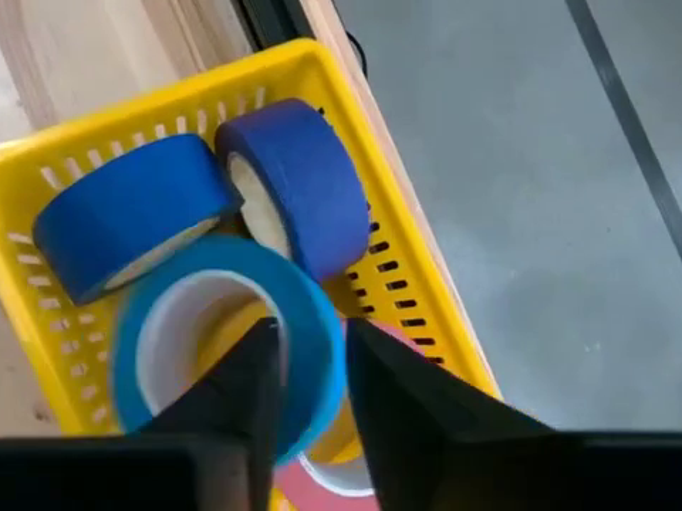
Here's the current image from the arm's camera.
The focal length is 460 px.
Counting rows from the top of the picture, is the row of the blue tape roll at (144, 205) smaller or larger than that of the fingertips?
Smaller.

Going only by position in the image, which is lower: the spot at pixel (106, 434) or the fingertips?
The spot at pixel (106, 434).

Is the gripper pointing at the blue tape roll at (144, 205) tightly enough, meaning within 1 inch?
No.

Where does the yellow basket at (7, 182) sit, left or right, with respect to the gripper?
Left.

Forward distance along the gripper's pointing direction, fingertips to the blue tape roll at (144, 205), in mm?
~20 millimeters.

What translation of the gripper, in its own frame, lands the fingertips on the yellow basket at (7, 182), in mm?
82 millimeters to the left / 31 millimeters up / 25 millimeters forward.

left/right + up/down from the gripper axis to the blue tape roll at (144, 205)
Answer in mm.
44 millimeters to the left / 26 millimeters up.

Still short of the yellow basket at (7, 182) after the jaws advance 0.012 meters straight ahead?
Yes.

